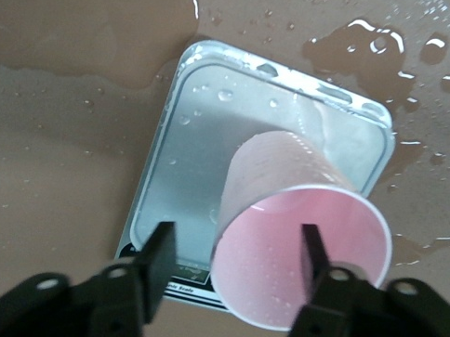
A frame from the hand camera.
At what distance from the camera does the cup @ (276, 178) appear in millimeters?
150
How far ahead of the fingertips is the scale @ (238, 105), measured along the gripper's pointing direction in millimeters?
53
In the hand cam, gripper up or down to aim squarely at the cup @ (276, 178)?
up
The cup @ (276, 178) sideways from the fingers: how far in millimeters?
17 to the right
